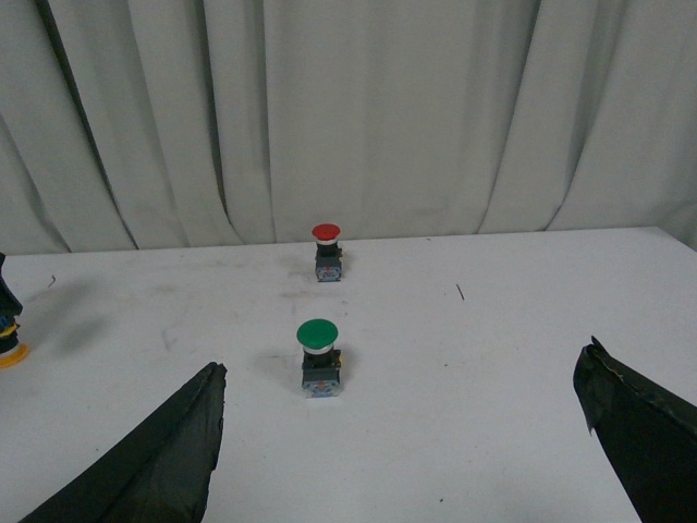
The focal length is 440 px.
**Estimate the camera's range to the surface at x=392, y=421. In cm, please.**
40.2 centimetres.

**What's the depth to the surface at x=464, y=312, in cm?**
54.1 centimetres.

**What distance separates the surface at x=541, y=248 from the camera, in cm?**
67.2 centimetres.

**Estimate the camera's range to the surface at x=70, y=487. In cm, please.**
6.5 centimetres.

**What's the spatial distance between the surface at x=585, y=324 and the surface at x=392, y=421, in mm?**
278 millimetres.

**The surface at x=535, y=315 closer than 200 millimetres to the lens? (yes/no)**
No.

